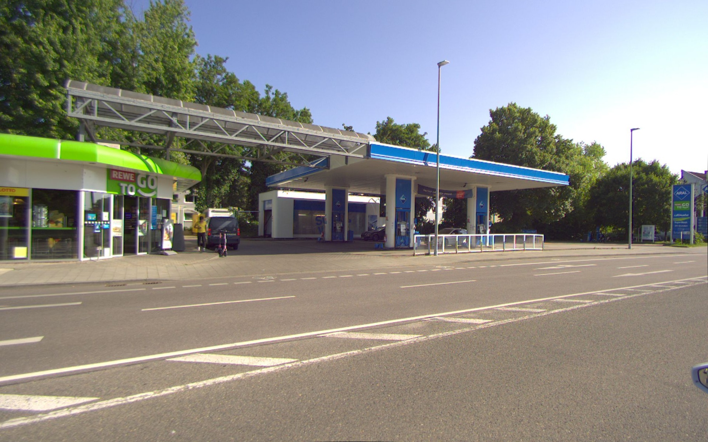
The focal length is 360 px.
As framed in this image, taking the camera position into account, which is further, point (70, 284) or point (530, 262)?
point (530, 262)

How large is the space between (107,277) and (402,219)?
669 inches

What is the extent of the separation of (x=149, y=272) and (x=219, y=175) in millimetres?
31650

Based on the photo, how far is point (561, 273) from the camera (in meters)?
12.3

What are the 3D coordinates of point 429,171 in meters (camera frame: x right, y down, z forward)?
(4.64, -3.24, 23.28)

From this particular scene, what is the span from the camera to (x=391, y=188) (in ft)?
77.0

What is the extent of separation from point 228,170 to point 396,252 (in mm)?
27931

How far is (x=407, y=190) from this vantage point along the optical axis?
24151 mm

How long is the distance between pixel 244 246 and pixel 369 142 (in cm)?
993

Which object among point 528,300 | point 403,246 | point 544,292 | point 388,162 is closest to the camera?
point 528,300

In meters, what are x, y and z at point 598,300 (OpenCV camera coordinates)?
(4.89, 1.48, 7.34)

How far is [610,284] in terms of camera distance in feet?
31.3

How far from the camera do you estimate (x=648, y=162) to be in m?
50.2

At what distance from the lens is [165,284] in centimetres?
932

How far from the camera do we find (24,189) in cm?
1206

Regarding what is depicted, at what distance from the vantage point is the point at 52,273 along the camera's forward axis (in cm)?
1045

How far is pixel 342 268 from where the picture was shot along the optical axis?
13.5 meters

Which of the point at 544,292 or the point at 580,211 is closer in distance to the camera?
the point at 544,292

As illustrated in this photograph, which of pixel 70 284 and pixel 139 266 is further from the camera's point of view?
pixel 139 266

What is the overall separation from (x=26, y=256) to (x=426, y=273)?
43.6ft

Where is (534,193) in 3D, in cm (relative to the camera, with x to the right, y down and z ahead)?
(2390, -387, 4883)

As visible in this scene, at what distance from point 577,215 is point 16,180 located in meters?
63.8

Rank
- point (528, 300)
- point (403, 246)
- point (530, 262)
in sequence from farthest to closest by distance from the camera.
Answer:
point (403, 246)
point (530, 262)
point (528, 300)
